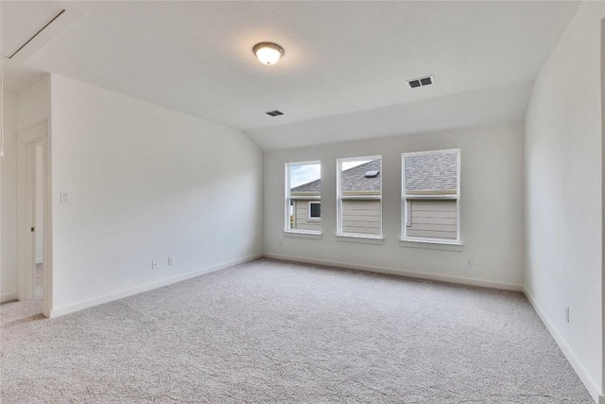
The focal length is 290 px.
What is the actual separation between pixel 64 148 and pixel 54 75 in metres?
0.77

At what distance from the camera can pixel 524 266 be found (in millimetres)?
3898

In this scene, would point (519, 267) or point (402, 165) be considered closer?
point (519, 267)

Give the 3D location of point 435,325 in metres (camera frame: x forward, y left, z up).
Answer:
(2.90, -1.34, -1.25)

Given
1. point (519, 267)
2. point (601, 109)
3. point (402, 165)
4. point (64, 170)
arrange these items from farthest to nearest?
point (402, 165) → point (519, 267) → point (64, 170) → point (601, 109)

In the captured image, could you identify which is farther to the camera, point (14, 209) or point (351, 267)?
point (351, 267)

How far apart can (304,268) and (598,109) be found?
433 centimetres

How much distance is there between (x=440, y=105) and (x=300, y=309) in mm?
3269

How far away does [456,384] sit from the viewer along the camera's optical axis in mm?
1973

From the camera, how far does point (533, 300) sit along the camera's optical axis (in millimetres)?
3344

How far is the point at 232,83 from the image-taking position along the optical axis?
337cm

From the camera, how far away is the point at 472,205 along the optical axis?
4.28m

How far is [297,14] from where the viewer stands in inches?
83.0

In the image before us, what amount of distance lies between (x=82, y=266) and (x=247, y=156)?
3321mm

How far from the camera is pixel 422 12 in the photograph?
2088 mm

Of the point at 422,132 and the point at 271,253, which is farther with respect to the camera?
the point at 271,253

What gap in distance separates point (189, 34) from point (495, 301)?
4.40m

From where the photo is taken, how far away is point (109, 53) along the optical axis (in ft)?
8.80

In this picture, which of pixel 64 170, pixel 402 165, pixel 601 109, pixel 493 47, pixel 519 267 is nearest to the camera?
pixel 601 109

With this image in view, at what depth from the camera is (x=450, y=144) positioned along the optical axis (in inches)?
174

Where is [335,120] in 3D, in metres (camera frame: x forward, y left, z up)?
(4.73, -0.54, 1.34)

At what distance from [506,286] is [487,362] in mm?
2295

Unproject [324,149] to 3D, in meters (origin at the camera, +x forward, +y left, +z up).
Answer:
(5.56, -0.43, 1.03)
